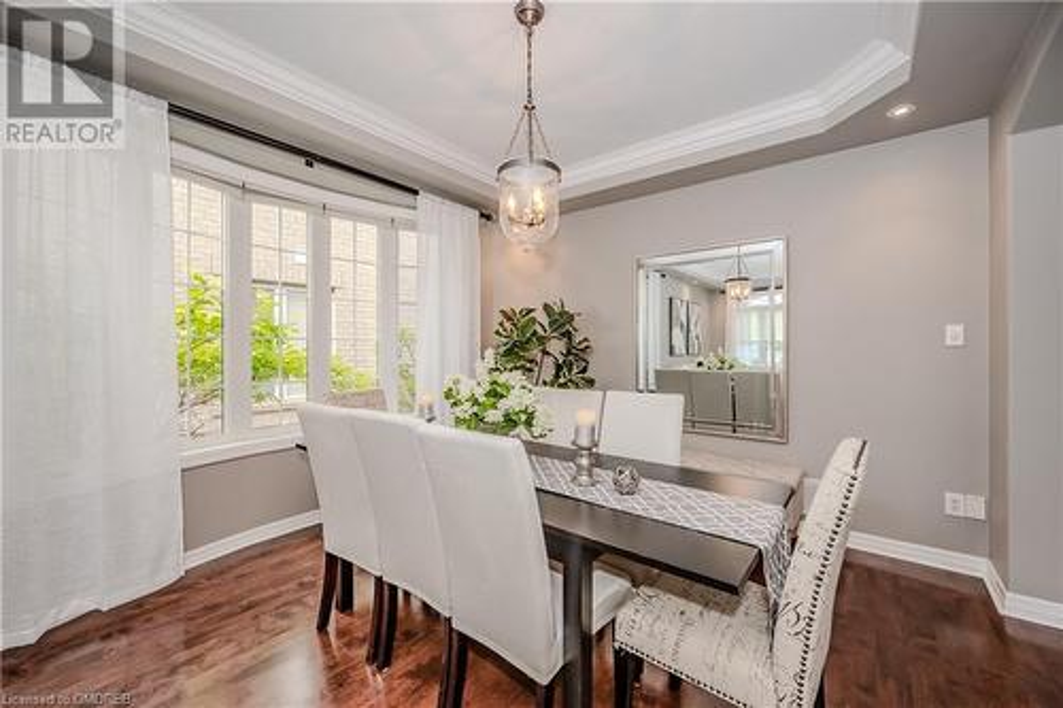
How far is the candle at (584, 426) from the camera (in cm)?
174.9
